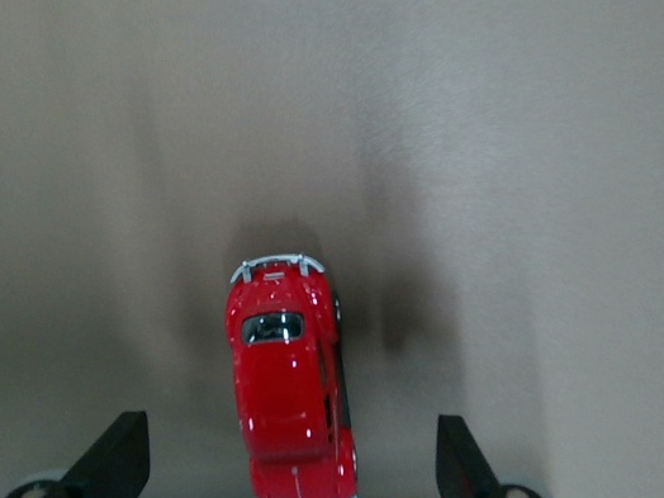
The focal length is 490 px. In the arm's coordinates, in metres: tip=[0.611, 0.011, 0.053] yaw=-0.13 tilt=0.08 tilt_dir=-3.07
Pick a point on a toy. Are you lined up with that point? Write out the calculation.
Toy: at (283, 311)
Spot straight below the gripper: (304, 402)
Error right in the picture ≈ -0.007 m
Error up in the picture ≈ 0.033 m
Picture right, in the arm's axes = (cos(yaw), sin(yaw)) = (cos(-0.13), sin(-0.13)) = (0.992, -0.130)
Picture up, in the arm's axes = (-sin(yaw), cos(yaw)) = (0.130, 0.992)
Move = error right · picture right + error up · picture up = -0.007 · (0.992, -0.130) + 0.033 · (0.130, 0.992) = (-0.003, 0.034) m
Goal = tip + move = (0.611, 0.011) + (-0.003, 0.034) = (0.608, 0.045) m
Distance to move = √((-0.003)² + 0.034²) = 0.034 m
Lined up (within 0.02 m)? 0.034 ≥ 0.02, so no
